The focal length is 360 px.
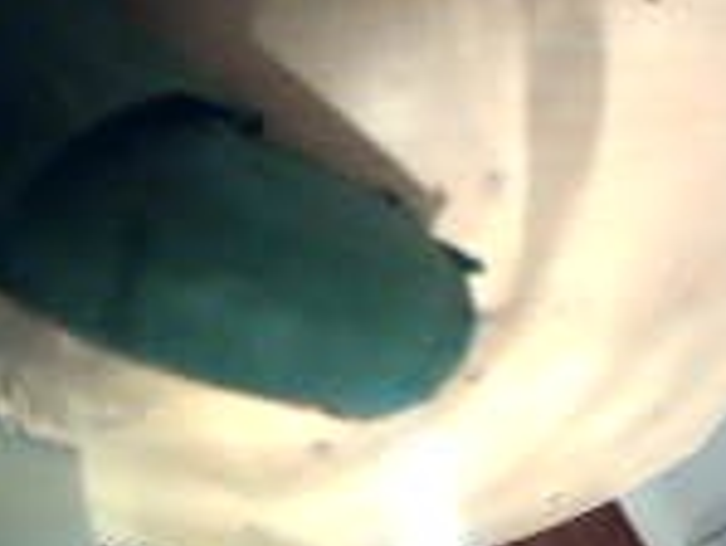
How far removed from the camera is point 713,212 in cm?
6.5

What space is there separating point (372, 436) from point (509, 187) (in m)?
0.076

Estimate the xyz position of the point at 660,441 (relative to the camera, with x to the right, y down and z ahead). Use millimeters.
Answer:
(158, 113, 168)

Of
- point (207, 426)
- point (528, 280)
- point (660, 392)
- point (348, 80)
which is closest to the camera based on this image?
point (348, 80)

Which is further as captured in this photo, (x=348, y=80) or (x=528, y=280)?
(x=528, y=280)

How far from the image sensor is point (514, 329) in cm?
7.9

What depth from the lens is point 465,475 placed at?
0.420 ft

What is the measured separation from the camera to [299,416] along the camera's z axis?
0.092m

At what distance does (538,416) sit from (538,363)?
31 mm

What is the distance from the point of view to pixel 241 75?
0.044 meters

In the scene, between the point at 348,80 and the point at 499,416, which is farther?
the point at 499,416

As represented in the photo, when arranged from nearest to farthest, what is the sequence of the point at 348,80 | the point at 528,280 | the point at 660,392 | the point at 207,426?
the point at 348,80
the point at 528,280
the point at 207,426
the point at 660,392

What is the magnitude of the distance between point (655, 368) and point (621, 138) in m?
0.100

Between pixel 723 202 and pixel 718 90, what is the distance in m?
0.034

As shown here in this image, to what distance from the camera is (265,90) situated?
0.045 metres

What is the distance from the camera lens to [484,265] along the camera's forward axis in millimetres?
66

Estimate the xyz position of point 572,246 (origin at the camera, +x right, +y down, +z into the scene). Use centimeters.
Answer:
(4.1, -0.3, 6.6)

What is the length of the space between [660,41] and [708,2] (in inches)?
0.63

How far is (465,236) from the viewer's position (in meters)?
0.061

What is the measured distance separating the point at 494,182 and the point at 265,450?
93 millimetres

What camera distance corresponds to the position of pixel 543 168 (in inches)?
2.13

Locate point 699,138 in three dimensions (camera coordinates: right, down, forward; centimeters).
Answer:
(7.0, -2.3, 5.2)
